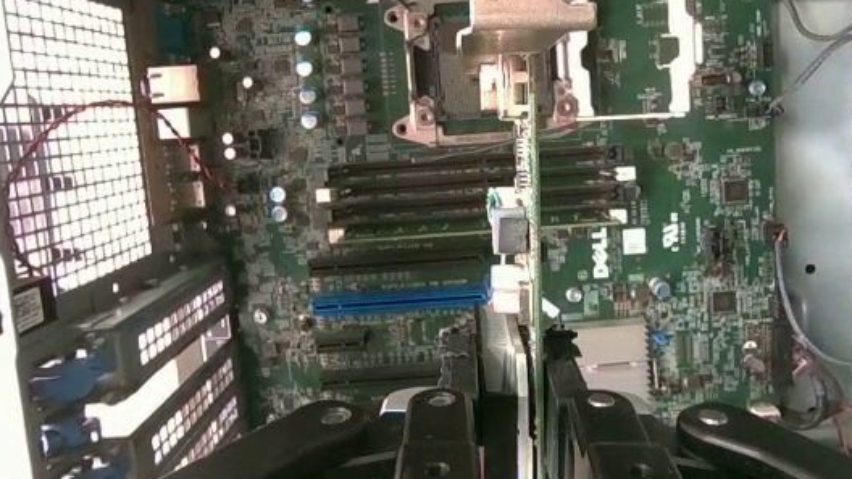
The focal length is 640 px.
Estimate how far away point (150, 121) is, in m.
0.294
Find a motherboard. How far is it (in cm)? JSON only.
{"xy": [318, 4], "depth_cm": 31.7}
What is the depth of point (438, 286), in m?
0.329
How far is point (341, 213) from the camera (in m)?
0.317
